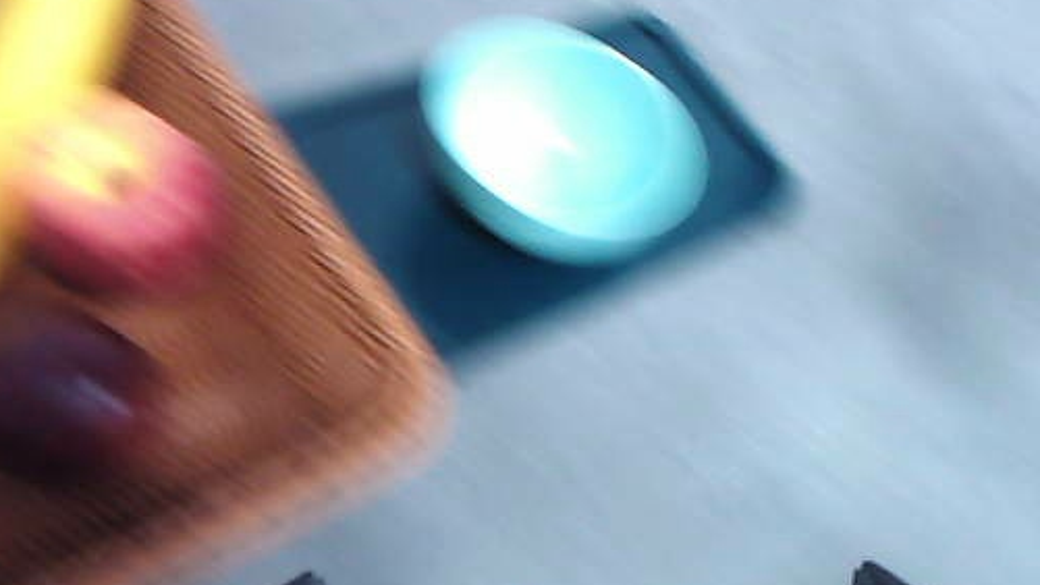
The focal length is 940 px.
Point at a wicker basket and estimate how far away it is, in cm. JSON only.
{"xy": [302, 376], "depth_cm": 38.4}
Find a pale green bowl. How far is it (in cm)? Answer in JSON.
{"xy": [565, 148], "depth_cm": 48.6}
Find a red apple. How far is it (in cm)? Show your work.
Position in the image: (117, 189)
Opposite edges: (67, 279), (169, 125)
Apparent size = √((169 − 67)² + (279 − 125)²) = 185 px
Physical size ≈ 6.6 cm
Distance = focal length × physical size / apparent size = 940 × 6.6 / 185 = 33.5 cm
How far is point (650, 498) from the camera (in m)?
0.420
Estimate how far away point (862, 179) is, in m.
0.568
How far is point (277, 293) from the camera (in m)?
0.382
